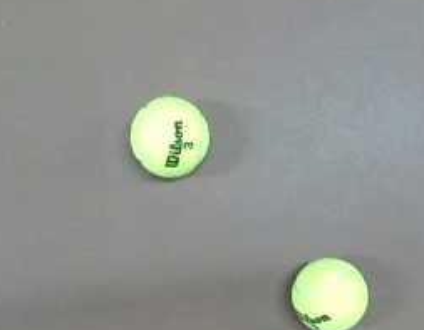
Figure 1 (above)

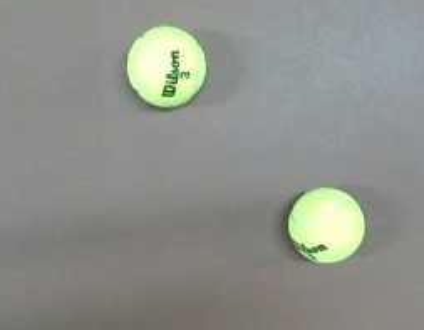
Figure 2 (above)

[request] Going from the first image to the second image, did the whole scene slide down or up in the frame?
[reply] Up
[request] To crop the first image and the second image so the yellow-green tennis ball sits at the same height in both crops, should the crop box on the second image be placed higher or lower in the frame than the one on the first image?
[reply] Higher
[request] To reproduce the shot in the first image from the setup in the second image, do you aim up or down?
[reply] Up
